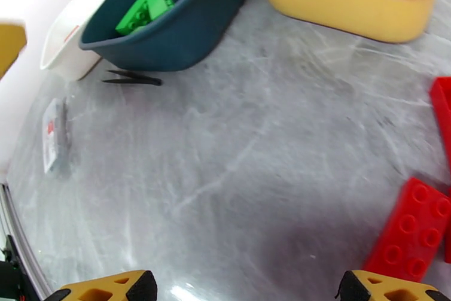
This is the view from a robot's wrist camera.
Starting your eye at the red smooth-sided plastic brick near (x=404, y=251) in the image and moving it to the green lego near (x=160, y=2), does your gaze move right or left?
[A] right
[B] left
Answer: [B] left
Does a band rising from the image's bottom edge touch the red smooth-sided plastic brick near (x=404, y=251) before it touches the green lego near (x=160, y=2)?
[A] no
[B] yes
Answer: [B] yes
If the red smooth-sided plastic brick near (x=404, y=251) were in the middle of the frame, which direction, left or right, would the camera turn to put the green lego near (x=160, y=2) there instead?
[A] right
[B] left
Answer: [B] left
Is less or more of the yellow tray near (x=381, y=9) found on the photo's left half than on its right half?
[A] more
[B] less
Answer: [B] less
Sorting by position in the frame with the lowest in the image listed first, which of the red smooth-sided plastic brick near (x=404, y=251) or the green lego near (x=160, y=2) comes first?
[A] the red smooth-sided plastic brick
[B] the green lego
Answer: [A] the red smooth-sided plastic brick
